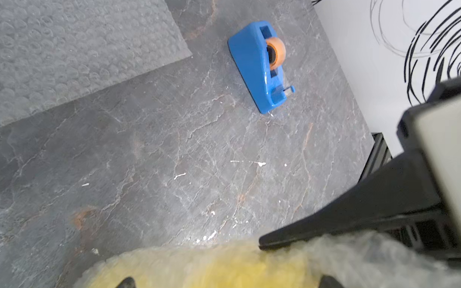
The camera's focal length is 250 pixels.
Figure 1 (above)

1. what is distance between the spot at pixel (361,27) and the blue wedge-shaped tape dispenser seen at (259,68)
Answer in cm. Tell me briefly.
Roughly 40.8 centimeters.
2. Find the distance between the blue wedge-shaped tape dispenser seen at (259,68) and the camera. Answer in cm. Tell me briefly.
Maybe 35.4 centimeters.
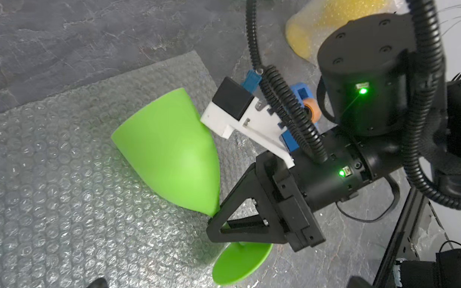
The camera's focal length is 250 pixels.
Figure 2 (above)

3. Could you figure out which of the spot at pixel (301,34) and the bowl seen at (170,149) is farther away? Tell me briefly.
Farther: the spot at pixel (301,34)
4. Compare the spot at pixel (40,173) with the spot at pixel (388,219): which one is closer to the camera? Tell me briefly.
The spot at pixel (40,173), I think.
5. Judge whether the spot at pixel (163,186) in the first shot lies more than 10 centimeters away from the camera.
Yes.
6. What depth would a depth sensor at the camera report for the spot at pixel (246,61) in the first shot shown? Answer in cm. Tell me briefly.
Looks like 36.2 centimeters.
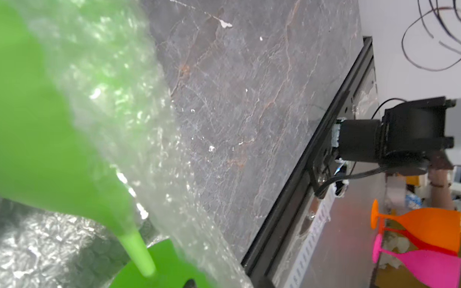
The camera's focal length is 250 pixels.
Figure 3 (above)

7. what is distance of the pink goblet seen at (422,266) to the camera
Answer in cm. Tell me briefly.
Estimated at 59.0 centimeters.
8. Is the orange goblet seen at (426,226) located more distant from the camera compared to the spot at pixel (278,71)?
Yes.
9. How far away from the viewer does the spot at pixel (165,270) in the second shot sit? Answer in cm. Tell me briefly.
About 25.1 centimeters from the camera.
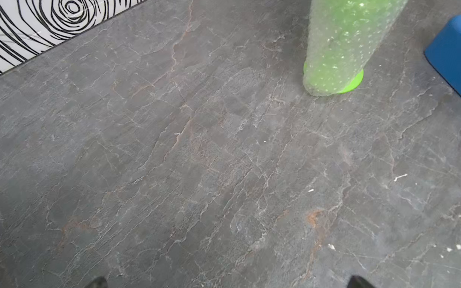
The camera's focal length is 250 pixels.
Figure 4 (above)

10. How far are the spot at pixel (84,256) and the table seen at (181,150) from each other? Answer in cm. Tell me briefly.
13.9 centimeters or so.
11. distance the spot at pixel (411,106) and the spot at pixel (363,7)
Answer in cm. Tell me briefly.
That's roughly 15.4 centimeters.
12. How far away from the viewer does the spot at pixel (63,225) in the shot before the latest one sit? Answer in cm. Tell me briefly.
13.2 centimeters from the camera.
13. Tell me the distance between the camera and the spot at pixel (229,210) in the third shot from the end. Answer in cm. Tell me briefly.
23.8 centimeters.
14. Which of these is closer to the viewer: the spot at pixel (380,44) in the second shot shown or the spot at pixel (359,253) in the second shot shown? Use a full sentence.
The spot at pixel (380,44) in the second shot shown is the nearer one.
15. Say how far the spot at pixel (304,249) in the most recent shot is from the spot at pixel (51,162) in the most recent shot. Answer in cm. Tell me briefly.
That's roughly 29.7 centimeters.
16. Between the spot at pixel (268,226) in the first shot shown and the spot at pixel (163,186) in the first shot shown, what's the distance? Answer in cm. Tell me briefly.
Straight line: 16.1 centimeters.
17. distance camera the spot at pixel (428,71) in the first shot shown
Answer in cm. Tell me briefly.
56.9 centimeters or so.
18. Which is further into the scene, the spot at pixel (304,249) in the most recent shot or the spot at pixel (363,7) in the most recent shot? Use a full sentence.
I think the spot at pixel (304,249) in the most recent shot.
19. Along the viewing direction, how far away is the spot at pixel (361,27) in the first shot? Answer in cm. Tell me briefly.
It's roughly 60.8 centimeters from the lens.
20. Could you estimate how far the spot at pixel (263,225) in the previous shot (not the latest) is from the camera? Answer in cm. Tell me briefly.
Approximately 28.3 centimeters.
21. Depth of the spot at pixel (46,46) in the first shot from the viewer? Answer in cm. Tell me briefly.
Looks like 21.4 centimeters.
